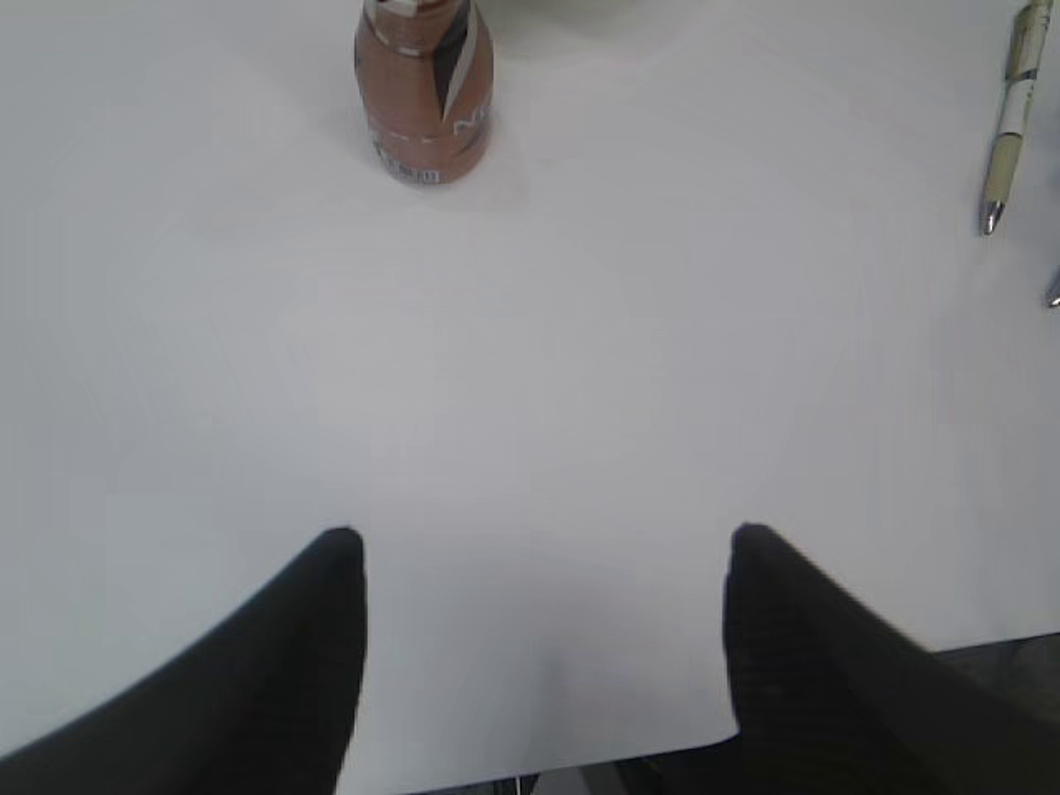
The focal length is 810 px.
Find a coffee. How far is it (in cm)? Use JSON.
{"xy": [424, 83], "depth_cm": 31.1}
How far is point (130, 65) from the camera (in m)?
0.40
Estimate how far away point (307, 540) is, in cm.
36.1
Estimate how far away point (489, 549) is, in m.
0.37
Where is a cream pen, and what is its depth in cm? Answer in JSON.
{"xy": [1006, 125], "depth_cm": 43.0}
